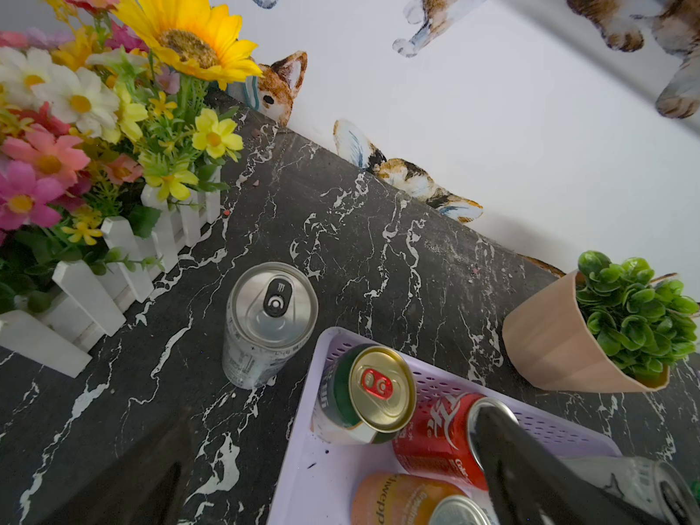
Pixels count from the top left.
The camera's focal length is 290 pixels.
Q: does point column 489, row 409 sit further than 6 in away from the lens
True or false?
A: False.
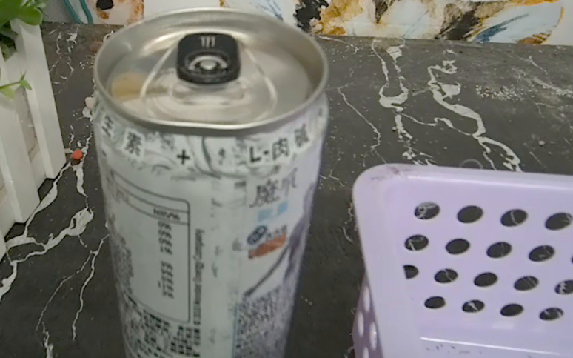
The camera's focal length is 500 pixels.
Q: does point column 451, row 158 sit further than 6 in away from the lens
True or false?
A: True.
